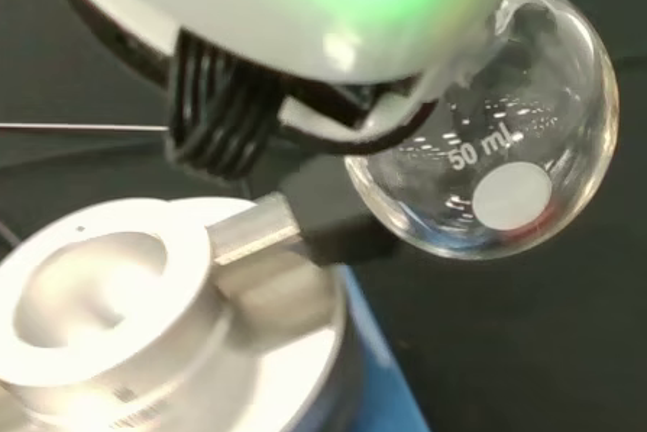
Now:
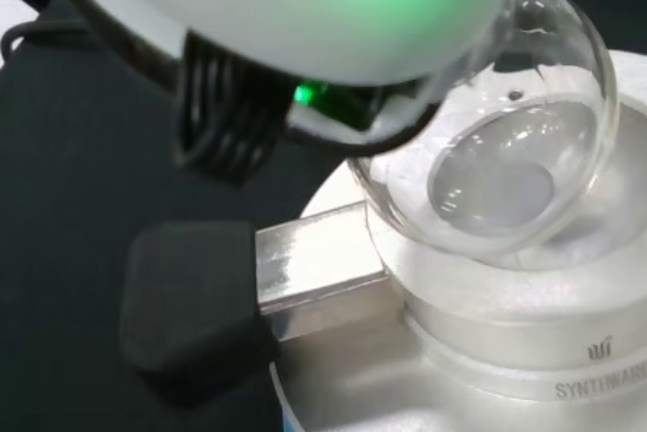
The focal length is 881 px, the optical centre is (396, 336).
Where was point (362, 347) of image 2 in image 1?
out of view
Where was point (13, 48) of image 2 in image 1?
out of view
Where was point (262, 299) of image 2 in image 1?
out of view
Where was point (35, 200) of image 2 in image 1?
out of view
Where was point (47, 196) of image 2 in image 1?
out of view
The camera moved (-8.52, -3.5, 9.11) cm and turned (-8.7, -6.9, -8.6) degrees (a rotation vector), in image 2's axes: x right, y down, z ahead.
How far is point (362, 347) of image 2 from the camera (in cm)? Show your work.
Same point in image 1: out of view, so can't triangulate
Estimated depth: about 20.4 cm
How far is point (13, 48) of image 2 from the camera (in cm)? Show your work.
Same point in image 1: out of view, so can't triangulate
Estimated depth: about 48.4 cm
